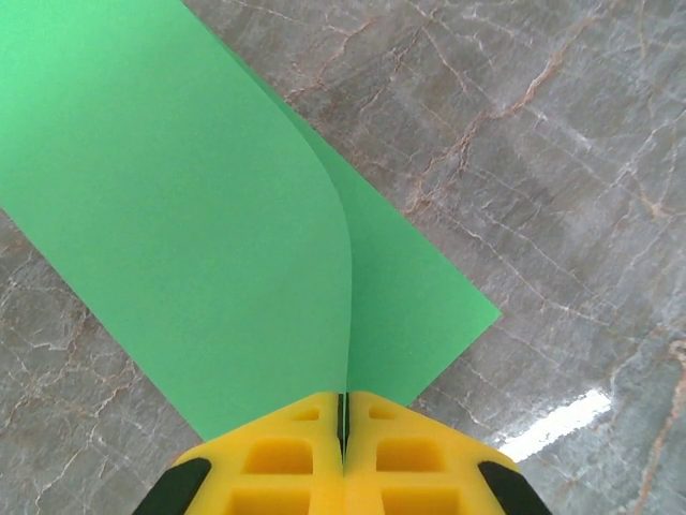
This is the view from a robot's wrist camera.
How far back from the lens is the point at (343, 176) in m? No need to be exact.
~0.14 meters
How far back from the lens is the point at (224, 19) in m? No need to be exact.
~0.15 meters
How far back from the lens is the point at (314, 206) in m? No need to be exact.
~0.14 meters
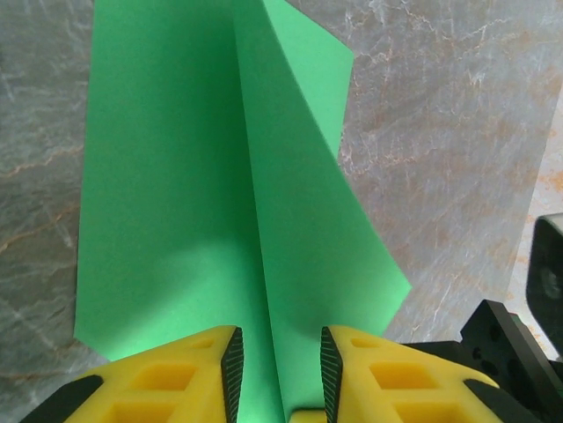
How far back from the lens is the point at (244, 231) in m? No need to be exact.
~0.11 meters
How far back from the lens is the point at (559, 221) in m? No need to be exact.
~0.11 meters
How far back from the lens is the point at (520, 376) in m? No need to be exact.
~0.13 meters
